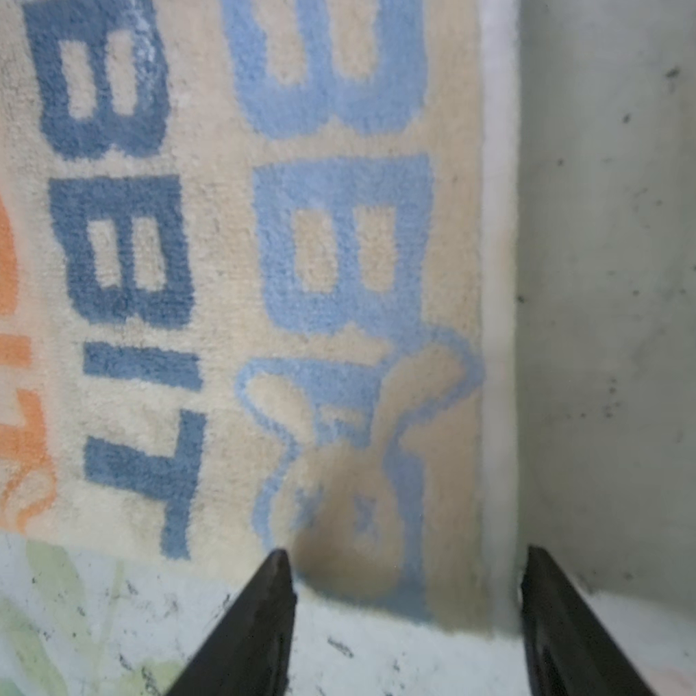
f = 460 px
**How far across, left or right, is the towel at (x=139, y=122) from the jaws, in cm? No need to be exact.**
My estimate is 5 cm to the left.

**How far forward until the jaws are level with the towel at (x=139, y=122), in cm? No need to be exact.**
Roughly 4 cm.

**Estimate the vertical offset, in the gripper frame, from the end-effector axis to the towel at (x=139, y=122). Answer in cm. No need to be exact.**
Nudge it 8 cm up.

